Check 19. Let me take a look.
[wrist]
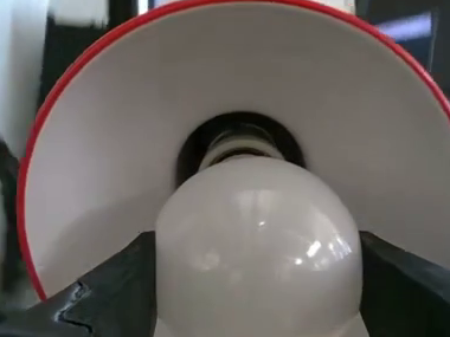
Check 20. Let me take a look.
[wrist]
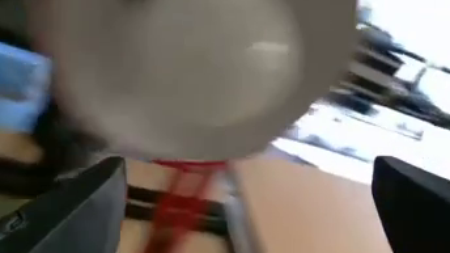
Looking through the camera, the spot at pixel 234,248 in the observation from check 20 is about 86.6 centimeters away.
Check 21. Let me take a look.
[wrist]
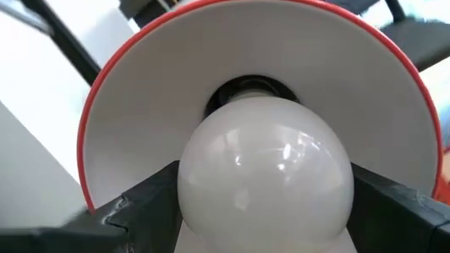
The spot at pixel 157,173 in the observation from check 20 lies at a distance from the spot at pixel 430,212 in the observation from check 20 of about 90.1 centimeters.
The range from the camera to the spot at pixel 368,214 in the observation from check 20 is 124.3 centimeters.
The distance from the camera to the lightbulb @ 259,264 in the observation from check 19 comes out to 8.5 centimeters.
